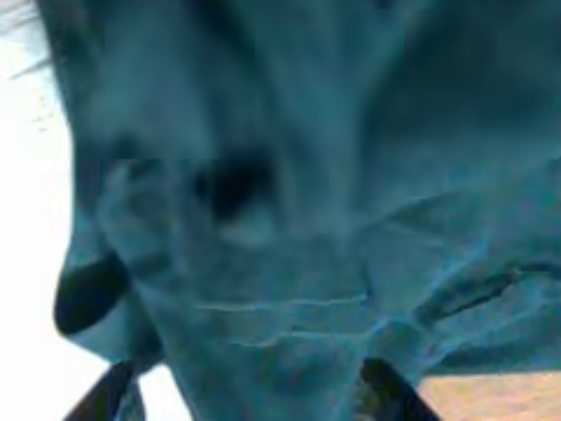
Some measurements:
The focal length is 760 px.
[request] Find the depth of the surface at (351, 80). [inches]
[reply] Looks like 6 in.
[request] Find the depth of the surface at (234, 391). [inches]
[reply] Looks like 8 in.
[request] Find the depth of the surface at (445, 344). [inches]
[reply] Looks like 8 in.
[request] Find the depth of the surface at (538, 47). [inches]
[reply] Looks like 5 in.
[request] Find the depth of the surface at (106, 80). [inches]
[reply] Looks like 6 in.
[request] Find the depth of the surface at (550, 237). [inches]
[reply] Looks like 7 in.
